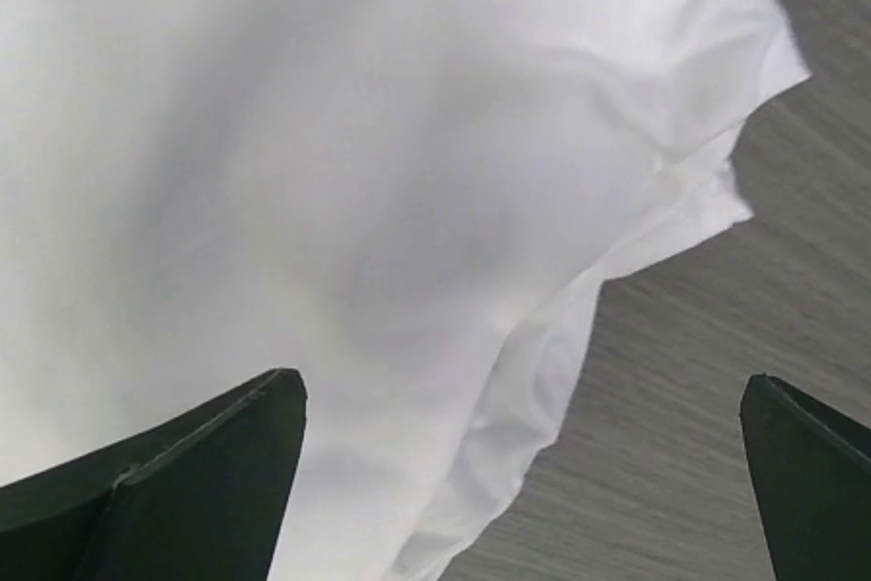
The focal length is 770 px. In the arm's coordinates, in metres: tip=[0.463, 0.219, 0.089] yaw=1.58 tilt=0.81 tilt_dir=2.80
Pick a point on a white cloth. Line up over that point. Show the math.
White cloth: at (332, 106)
Going straight down, the gripper lands at: (465, 352)
Offset right in the image: about -0.030 m
Offset up in the image: about 0.056 m
Image right, in the arm's axes = (cos(yaw), sin(yaw)) = (cos(1.58), sin(1.58)) = (-0.009, 1.000)
Image up, in the arm's axes = (-sin(yaw), cos(yaw)) = (-1.000, -0.009)
Move = offset right * image right + offset up * image up = -0.030 * (-0.009, 1.000) + 0.056 * (-1.000, -0.009) = (-0.056, -0.031) m
New position = tip + move = (0.463, 0.219) + (-0.056, -0.031) = (0.407, 0.188) m
Distance to move = sqrt((-0.056)^2 + (-0.031)^2) = 0.064 m
Lined up before moving (within 0.02 m)? 0.064 >= 0.02, so no
